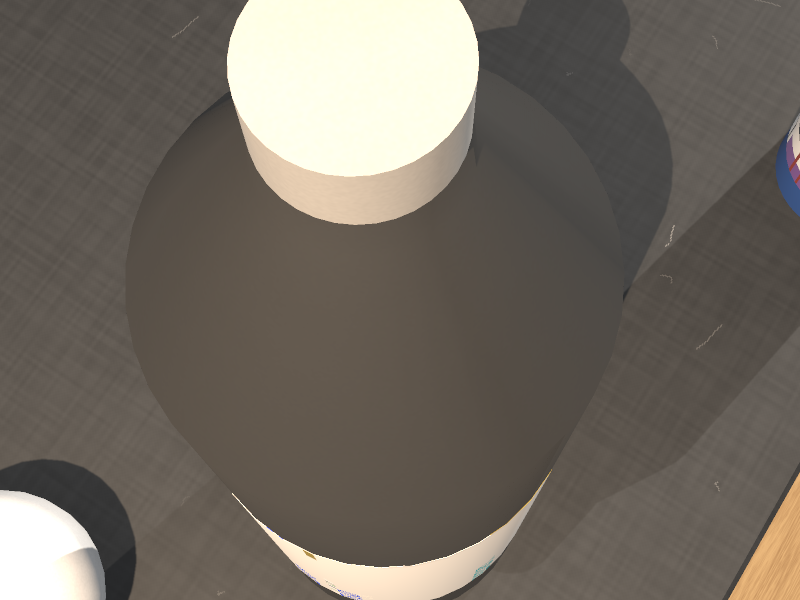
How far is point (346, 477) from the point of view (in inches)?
8.26

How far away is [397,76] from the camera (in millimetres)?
155

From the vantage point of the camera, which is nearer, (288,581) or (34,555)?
(34,555)

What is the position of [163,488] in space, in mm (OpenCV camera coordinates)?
(-82, 65, 453)

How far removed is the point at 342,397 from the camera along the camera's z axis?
196mm

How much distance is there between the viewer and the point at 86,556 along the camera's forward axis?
1.326 feet

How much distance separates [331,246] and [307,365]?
0.085 ft

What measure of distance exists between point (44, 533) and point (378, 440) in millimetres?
224

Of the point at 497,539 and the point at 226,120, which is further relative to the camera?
the point at 497,539

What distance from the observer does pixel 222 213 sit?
18.8 centimetres

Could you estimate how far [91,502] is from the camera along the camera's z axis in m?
0.452

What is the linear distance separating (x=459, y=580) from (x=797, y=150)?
199mm

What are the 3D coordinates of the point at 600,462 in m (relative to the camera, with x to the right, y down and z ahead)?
(0.070, 0.056, 0.454)

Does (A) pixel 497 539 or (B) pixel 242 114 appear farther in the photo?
(A) pixel 497 539

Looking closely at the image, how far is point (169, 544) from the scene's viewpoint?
447 millimetres

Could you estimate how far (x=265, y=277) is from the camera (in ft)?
0.605

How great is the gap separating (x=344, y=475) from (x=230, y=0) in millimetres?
338

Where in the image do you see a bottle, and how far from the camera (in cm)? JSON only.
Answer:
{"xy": [375, 292], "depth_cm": 18.0}
